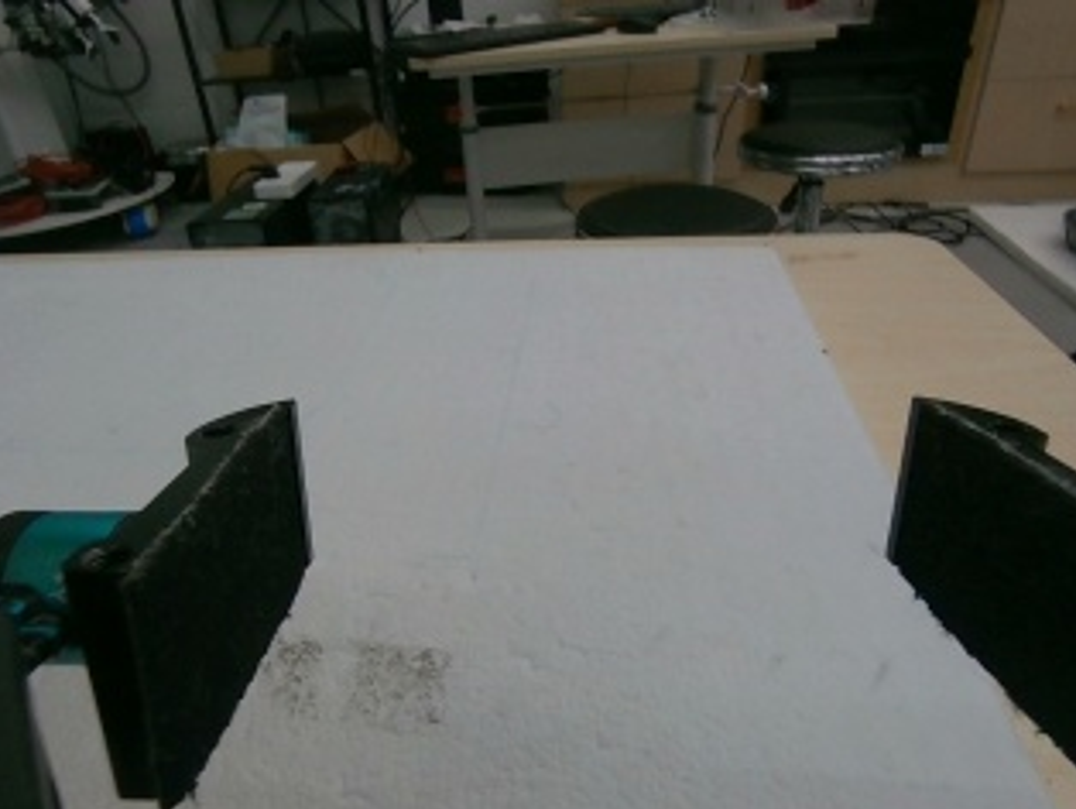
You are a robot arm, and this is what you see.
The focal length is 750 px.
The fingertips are 8.0 cm off the table.
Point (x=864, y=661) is 0.0 cm above the table.
